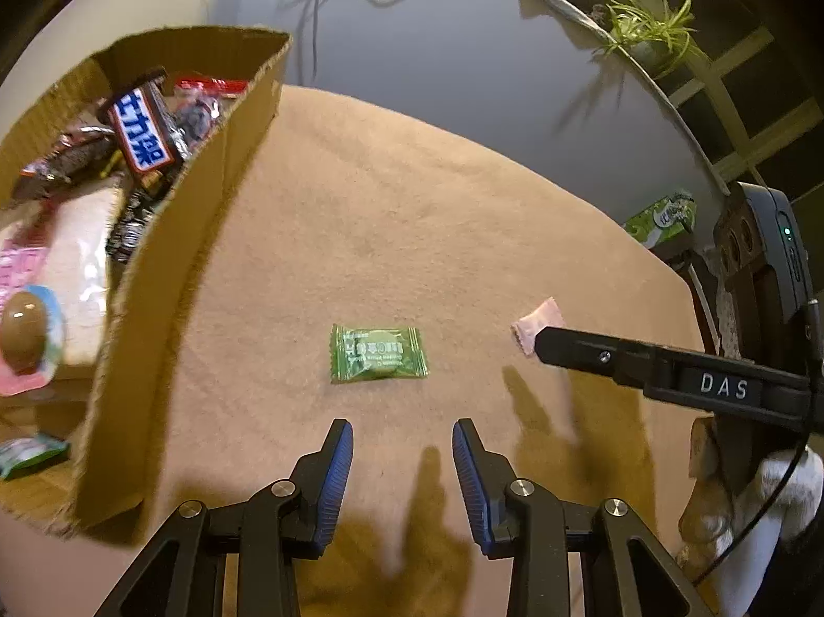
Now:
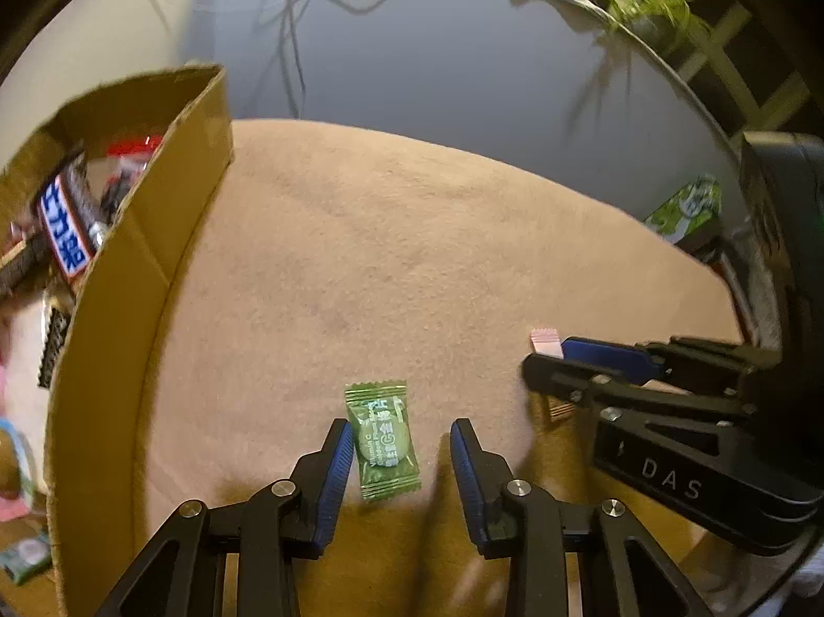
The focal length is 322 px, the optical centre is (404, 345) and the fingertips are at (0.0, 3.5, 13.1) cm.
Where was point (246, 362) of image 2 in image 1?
[288, 268]
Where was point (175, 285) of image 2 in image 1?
[225, 203]
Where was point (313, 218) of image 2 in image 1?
[348, 168]
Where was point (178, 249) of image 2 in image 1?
[232, 176]
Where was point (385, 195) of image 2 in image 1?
[404, 161]
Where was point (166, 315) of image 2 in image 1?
[216, 225]
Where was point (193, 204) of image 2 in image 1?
[248, 144]
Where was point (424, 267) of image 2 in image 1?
[432, 218]
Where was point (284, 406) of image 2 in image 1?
[319, 305]
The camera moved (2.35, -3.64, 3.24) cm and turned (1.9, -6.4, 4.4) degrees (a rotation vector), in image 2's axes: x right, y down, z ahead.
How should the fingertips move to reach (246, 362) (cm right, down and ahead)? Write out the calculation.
Same point in image 1: (288, 268)
Lens distortion: small
With the camera's turn undone = (288, 268) rotated by (-1.9, 6.4, -4.4) degrees = (323, 289)
Parallax in x = 323 − 246 = 77 px
Pixels from centre = 323 − 404 = -81 px
Depth = (focal length × move right − pixels from centre × move ahead) / parallax = (322 × 2.35 − (-81) × 3.24) / 77 = (756.7 − (-262.44)) / 77 = 1019.14 / 77 = 13.2 cm
Right of the camera ≈ -7.1 cm
Down from the camera ≈ 0.8 cm
Offset = (right, down, depth) − fingertips = (-7.1, 0.8, 13.2) − (0.0, 3.5, 13.1) = (-7.1, -2.7, 0.1) cm
Would the fingertips close on that exact spot? no
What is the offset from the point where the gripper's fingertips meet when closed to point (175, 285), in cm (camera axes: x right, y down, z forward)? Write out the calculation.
Same point in image 1: (225, 203)
Lens distortion: too large to triangulate
Depth ≈ 12.2 cm
Right of the camera ≈ -10.8 cm
Down from the camera ≈ -2.8 cm
Offset = (right, down, depth) − fingertips = (-10.8, -2.8, 12.2) − (0.0, 3.5, 13.1) = (-10.8, -6.3, -0.9) cm
Would the fingertips close on that exact spot? no
